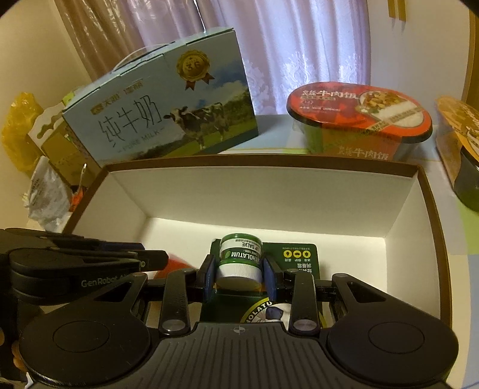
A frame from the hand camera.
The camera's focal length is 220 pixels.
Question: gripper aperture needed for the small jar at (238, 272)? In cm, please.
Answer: 2.4 cm

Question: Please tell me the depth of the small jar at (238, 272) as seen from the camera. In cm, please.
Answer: 11.6 cm

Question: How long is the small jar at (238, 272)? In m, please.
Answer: 0.034 m

